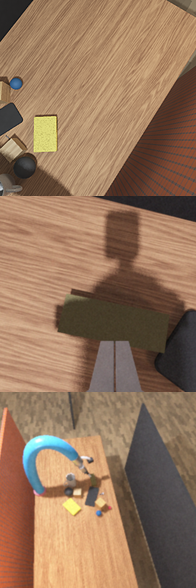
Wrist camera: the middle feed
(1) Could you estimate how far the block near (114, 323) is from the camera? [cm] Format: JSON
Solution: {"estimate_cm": 19.1}
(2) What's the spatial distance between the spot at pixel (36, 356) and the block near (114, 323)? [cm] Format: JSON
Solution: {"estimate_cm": 8.8}
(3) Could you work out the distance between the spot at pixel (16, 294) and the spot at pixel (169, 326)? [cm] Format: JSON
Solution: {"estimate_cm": 17.0}
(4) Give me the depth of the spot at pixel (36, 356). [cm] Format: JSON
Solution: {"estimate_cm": 20.8}
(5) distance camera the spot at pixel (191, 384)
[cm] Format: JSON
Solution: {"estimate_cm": 19.7}
